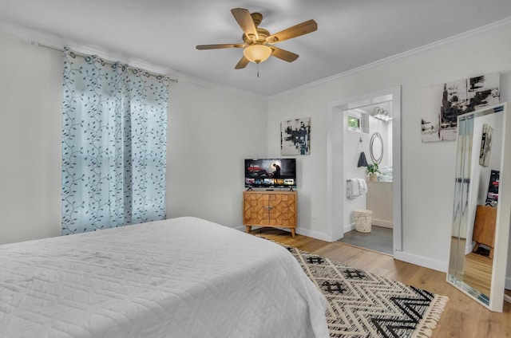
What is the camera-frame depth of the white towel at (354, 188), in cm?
432.8
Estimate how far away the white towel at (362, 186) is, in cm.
444.9
